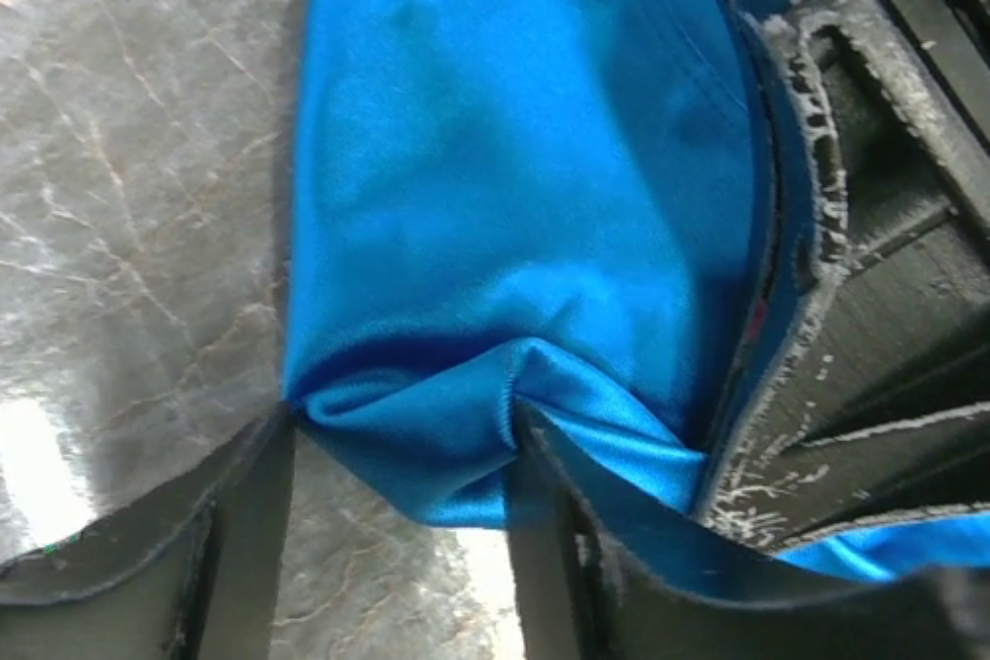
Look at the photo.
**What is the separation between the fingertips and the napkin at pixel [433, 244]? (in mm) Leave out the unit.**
37

